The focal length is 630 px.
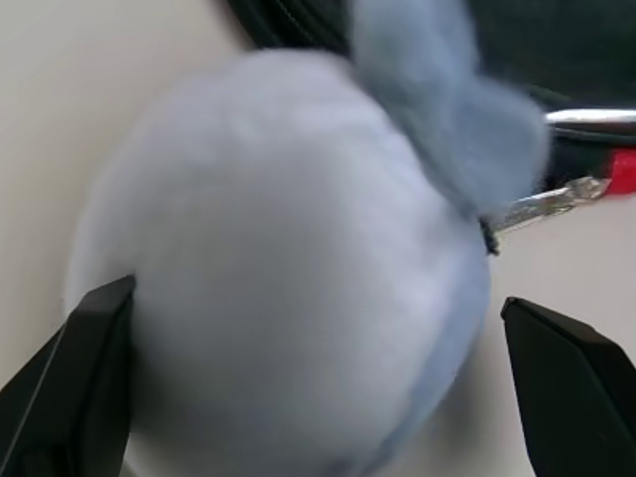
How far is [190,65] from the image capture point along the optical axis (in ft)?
0.558

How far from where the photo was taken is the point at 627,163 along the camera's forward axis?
0.153 m

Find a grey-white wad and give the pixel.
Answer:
(278,274)

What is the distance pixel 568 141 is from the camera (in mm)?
156

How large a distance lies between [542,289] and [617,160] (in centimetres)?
3.6

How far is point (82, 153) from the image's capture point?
16.3 cm

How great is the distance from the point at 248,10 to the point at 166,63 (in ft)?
0.088

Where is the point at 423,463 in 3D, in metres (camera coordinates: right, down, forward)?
(0.024, 0.050, 0.138)

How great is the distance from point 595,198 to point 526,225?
0.017m

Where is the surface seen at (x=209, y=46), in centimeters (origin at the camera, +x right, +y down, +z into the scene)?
(-3.0, -5.2, 17.1)

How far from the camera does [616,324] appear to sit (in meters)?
0.146

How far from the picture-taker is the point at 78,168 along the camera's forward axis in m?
0.162

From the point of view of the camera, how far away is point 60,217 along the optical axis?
0.517 ft

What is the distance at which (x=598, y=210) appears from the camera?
0.155 metres
